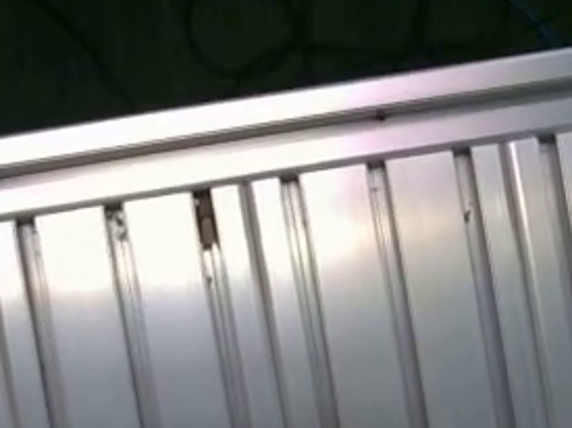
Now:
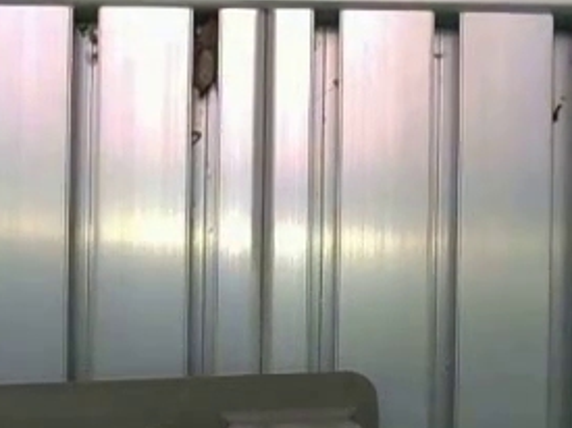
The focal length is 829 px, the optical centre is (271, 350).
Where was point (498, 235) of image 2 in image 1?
[440, 315]
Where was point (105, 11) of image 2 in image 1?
[127, 205]
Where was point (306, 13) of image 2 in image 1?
[274, 180]
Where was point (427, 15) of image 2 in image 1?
[361, 166]
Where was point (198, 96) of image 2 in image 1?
[205, 251]
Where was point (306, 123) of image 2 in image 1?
[288, 259]
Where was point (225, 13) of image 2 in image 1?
[215, 191]
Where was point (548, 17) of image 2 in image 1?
[447, 152]
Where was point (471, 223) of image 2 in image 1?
[419, 309]
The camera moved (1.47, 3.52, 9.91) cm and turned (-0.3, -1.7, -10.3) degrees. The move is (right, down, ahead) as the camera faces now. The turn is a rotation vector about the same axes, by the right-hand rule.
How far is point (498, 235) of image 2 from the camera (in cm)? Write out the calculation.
Match in image 1: (440, 315)
Lens distortion: small
Without the rotation = (440, 315) rotated by (0.3, 1.7, 10.3) degrees = (470, 344)
Shift in y = 344 - 235 = 109 px
Pixels from centre = 344 - 350 = -6 px
Depth = (focal length * move down - pixels from centre * move ahead) / shift = (829 * 3.52 - (-6) * 9.91) / 109 = (2918.08 - (-59.46)) / 109 = 2977.54 / 109 = 27.3 cm
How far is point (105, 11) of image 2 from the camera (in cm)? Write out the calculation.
Match in image 1: (127, 205)
Lens distortion: small
Without the rotation = (127, 205) rotated by (0.3, 1.7, 10.3) degrees = (180, 180)
Shift in y = 180 - 11 = 169 px
Pixels from centre = 180 - 350 = -170 px
Depth = (focal length * move down - pixels from centre * move ahead) / shift = (829 * 3.52 - (-170) * 9.91) / 169 = (2918.08 - (-1684.7)) / 169 = 4602.78 / 169 = 27.2 cm
